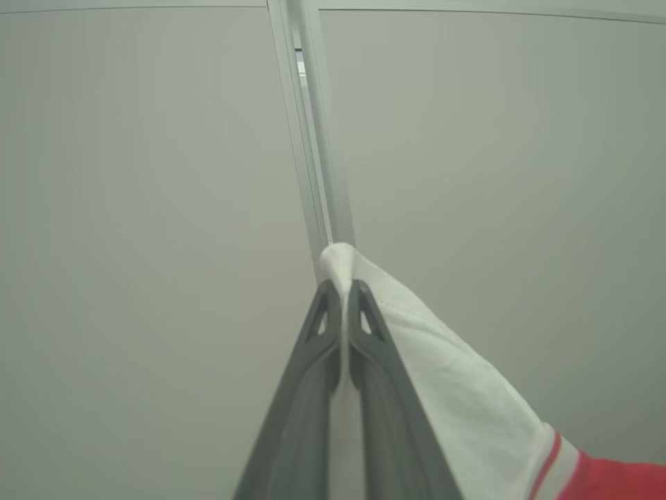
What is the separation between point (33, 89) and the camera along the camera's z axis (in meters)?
0.45

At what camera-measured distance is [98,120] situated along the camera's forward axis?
464mm

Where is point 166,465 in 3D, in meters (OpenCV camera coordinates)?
(-0.249, 0.323, 0.495)

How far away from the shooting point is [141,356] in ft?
1.61

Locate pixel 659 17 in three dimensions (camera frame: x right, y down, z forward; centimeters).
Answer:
(66.4, -47.8, 63.8)

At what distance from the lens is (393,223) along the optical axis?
545 millimetres

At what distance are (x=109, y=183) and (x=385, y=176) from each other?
0.39 meters

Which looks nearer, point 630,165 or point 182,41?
point 182,41

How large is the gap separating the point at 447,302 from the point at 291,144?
14.24 inches

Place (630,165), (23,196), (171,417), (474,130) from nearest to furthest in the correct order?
1. (23,196)
2. (171,417)
3. (474,130)
4. (630,165)

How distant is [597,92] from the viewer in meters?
0.62

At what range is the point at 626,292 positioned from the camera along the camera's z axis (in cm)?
64.4

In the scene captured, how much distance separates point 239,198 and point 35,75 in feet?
0.98

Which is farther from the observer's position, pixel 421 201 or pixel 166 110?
pixel 421 201

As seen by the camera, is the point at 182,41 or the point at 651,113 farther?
the point at 651,113

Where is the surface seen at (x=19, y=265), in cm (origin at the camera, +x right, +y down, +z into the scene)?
(-41.2, 2.0, 44.8)

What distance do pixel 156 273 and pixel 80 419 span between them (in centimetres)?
22.9

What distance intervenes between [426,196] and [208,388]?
45.7 centimetres

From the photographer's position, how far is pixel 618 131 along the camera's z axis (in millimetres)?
632

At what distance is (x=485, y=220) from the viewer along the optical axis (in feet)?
1.89

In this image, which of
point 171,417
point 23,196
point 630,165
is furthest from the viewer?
point 630,165

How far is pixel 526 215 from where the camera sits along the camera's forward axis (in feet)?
1.95

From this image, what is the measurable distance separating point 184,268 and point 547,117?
0.67 m
